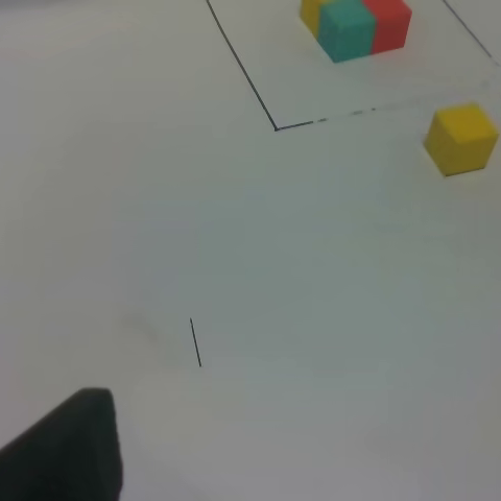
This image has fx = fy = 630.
1. Order the teal block and the yellow cube at (461,138) by distance to the camera: which is closest? Reply in plain English.
That's the yellow cube.
2. Find the true width of the yellow cube at (461,138). Reply in plain English.
Close to 60mm.
